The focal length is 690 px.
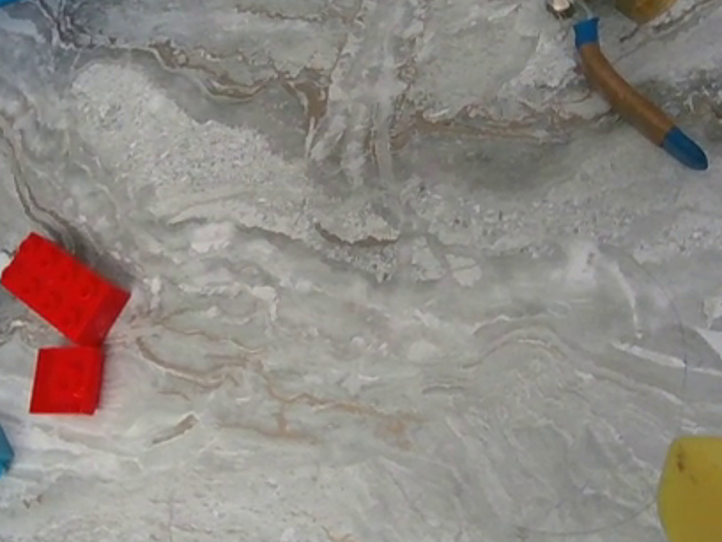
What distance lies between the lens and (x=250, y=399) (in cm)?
30.9

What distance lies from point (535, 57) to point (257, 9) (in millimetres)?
154

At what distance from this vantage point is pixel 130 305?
341 millimetres

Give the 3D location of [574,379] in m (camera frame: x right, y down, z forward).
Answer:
(0.081, 0.041, 0.273)

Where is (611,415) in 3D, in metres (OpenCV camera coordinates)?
(0.092, 0.053, 0.266)

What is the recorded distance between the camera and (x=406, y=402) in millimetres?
289

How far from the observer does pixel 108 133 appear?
14.77 inches

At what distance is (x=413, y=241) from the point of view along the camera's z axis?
306 mm

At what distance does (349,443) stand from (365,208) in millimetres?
103

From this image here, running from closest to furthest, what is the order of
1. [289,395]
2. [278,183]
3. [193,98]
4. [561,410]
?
[561,410] < [289,395] < [278,183] < [193,98]

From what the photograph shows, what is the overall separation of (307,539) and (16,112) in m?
0.301

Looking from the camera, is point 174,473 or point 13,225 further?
point 13,225

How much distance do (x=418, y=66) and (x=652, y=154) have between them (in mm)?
113

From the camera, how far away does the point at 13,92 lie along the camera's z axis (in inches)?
16.06

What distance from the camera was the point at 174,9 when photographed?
38.7cm

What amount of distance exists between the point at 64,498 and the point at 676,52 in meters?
0.339

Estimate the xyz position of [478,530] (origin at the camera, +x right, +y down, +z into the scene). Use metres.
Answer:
(0.043, 0.096, 0.269)

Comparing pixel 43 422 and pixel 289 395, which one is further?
pixel 43 422

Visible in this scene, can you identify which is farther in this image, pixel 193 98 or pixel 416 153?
pixel 193 98

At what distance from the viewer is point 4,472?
33.5 cm

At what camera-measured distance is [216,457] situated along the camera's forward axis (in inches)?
12.07

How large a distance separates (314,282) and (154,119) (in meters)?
0.138

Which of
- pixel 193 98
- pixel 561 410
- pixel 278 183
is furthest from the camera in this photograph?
pixel 193 98
